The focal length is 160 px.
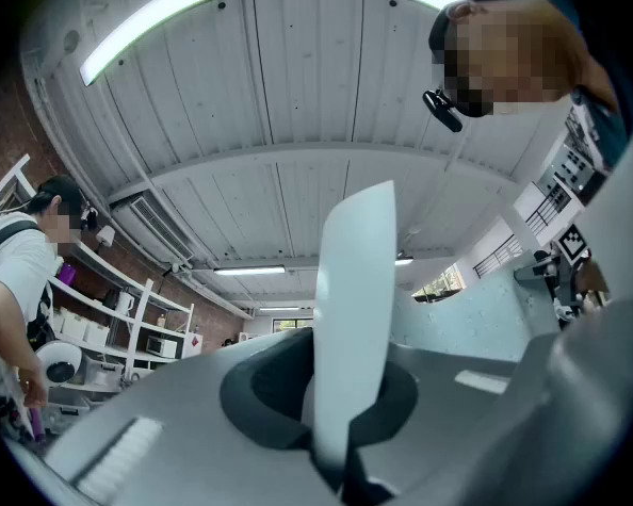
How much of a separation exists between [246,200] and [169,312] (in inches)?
111.71

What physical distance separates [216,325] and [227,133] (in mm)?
4959

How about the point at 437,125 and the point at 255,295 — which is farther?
the point at 255,295

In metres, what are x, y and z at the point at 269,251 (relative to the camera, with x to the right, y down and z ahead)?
(-0.853, -0.019, 2.827)

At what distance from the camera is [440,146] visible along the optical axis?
1330mm

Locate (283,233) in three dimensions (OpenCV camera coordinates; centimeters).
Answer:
(-50.3, -29.7, 244.6)

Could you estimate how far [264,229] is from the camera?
7.658 feet

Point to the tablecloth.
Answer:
(472, 325)

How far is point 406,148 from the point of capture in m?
1.342

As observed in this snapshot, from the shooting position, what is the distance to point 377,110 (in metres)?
1.099

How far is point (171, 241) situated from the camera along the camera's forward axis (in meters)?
1.967

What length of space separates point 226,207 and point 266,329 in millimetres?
5390

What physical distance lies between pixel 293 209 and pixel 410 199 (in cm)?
161.4

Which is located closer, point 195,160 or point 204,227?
point 195,160

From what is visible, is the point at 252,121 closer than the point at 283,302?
Yes

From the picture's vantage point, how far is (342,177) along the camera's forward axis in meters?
1.703

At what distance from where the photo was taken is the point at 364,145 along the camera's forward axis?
1.303 m

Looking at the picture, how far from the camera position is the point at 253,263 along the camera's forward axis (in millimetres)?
2993
